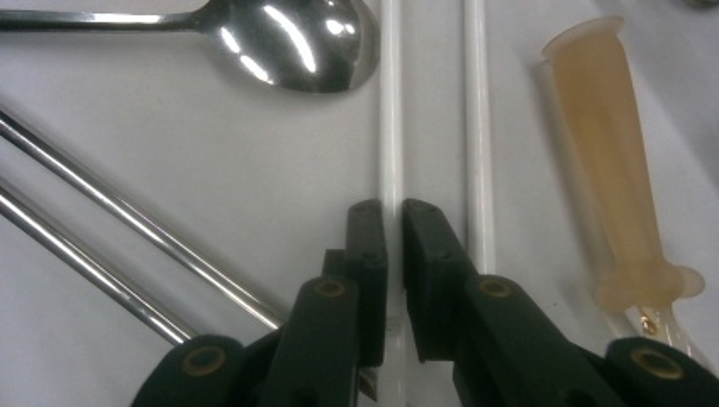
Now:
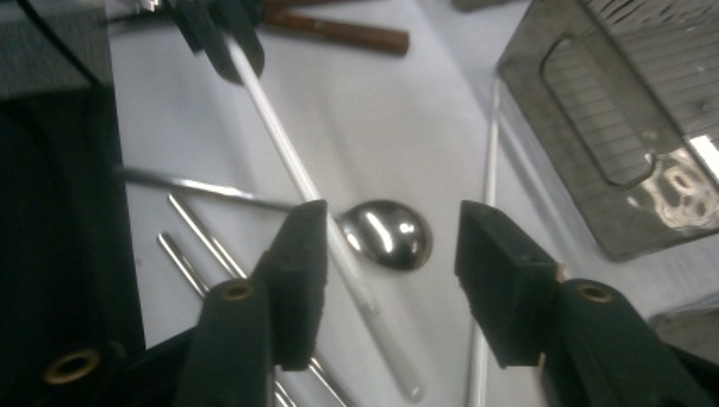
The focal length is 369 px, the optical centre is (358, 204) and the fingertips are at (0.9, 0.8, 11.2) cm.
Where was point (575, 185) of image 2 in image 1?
out of view
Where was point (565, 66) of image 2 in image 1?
out of view
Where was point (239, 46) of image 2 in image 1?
out of view
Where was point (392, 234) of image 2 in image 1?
[314, 41]
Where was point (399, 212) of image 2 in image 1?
[323, 3]
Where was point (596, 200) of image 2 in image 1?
out of view
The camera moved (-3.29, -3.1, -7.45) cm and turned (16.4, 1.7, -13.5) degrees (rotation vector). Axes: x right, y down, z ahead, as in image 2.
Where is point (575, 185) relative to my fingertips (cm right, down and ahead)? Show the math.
Match in image 1: out of view, so can't triangulate
Depth by eye ≈ 21.1 cm
Right of the camera = (x - centre x) × depth / focal length = (575 - 358) × 21.1 / 369 = 12.4 cm
Down from the camera = (y - centre y) × depth / focal length = (185 - 204) × 21.1 / 369 = -1.1 cm
Offset = (right, down, depth) - fingertips = (12.4, -1.1, 21.1) - (0.9, 0.8, 11.2) = (11.5, -1.9, 9.9) cm
Between the fingers? no
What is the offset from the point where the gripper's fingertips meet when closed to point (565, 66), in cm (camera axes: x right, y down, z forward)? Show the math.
Match in image 1: out of view, so can't triangulate
Depth by eye ≈ 19.5 cm
Right of the camera ≈ 11.1 cm
Down from the camera ≈ -7.4 cm
Offset = (right, down, depth) - fingertips = (11.1, -7.4, 19.5) - (0.9, 0.8, 11.2) = (10.2, -8.2, 8.3) cm
Between the fingers? no
